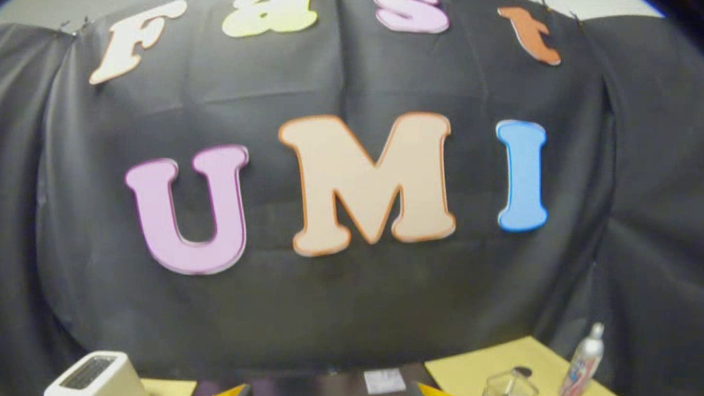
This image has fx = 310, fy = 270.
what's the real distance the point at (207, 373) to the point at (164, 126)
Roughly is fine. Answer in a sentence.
The point at (207, 373) and the point at (164, 126) sit about 69 cm from each other.

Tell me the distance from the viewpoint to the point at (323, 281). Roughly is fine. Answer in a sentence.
The camera sees the point at (323, 281) at a depth of 62 cm.

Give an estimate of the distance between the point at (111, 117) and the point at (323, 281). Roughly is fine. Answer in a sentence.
A string stretched from the point at (111, 117) to the point at (323, 281) would measure 71 cm.

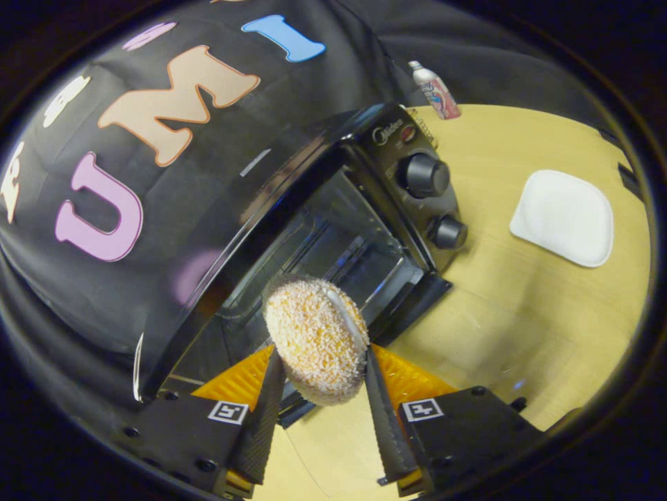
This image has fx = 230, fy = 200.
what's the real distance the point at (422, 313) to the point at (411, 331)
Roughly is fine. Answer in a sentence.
The point at (422, 313) and the point at (411, 331) sit about 3 cm from each other.

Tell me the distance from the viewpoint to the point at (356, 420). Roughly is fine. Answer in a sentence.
The camera sees the point at (356, 420) at a depth of 17 cm.

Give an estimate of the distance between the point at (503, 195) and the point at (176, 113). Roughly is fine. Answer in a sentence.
A string stretched from the point at (503, 195) to the point at (176, 113) would measure 67 cm.

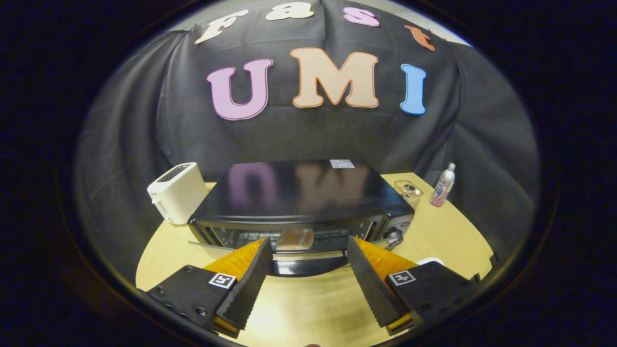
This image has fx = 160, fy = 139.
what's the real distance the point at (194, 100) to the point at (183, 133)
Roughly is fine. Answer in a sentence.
The point at (194, 100) and the point at (183, 133) sit about 19 cm from each other.

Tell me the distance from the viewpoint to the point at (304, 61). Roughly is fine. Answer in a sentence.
The camera sees the point at (304, 61) at a depth of 42 cm.

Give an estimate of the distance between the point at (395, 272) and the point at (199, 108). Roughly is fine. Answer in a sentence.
A string stretched from the point at (395, 272) to the point at (199, 108) would measure 81 cm.

